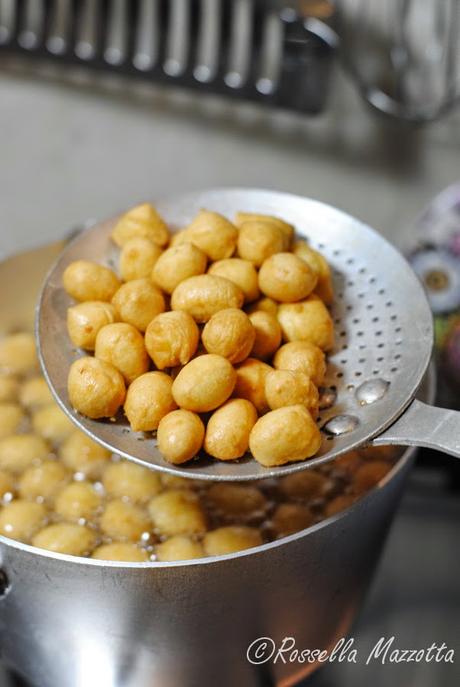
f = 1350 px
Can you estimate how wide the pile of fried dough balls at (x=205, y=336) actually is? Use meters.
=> 0.092
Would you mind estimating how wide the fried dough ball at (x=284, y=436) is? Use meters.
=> 0.022
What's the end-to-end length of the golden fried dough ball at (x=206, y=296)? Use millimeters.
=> 24
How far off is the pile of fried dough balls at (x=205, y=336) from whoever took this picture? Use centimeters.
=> 43.7
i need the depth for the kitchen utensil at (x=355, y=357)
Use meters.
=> 0.455
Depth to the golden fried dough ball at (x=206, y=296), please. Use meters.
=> 0.445
